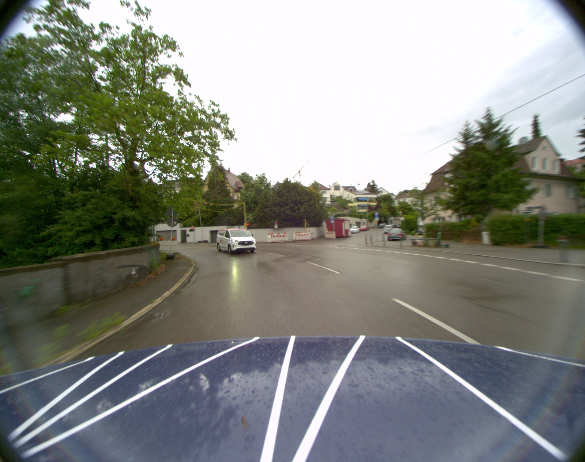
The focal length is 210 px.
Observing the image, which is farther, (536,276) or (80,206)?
(80,206)

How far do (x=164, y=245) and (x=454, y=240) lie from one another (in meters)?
26.8

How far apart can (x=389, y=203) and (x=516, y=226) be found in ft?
225

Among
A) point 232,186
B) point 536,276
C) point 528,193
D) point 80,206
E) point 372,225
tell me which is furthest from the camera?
point 372,225

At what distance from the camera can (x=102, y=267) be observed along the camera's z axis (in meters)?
4.90

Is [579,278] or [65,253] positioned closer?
[579,278]

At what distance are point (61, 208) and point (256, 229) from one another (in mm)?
21193

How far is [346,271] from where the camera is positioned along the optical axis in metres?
8.16

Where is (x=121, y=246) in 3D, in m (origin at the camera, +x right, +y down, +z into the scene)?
(-9.47, 0.71, 11.32)

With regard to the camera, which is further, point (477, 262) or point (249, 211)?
point (249, 211)

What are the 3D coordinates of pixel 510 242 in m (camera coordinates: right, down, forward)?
(16.24, 0.66, 15.39)

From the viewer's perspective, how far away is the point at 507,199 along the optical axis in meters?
17.3

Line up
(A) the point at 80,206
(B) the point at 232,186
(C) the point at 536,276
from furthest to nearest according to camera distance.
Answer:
1. (B) the point at 232,186
2. (A) the point at 80,206
3. (C) the point at 536,276

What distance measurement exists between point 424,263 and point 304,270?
528cm

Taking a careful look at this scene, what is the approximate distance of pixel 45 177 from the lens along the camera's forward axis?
11.3 meters

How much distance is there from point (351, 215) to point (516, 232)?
41233mm

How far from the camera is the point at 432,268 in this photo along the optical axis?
25.8ft

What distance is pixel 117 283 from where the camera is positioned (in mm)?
5392

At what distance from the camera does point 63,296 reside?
3.92 m

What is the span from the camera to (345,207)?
252 feet

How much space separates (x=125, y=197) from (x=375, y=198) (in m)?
79.1

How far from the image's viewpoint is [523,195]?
1862 cm

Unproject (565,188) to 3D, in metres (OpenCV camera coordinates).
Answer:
(32.30, -5.29, 24.37)
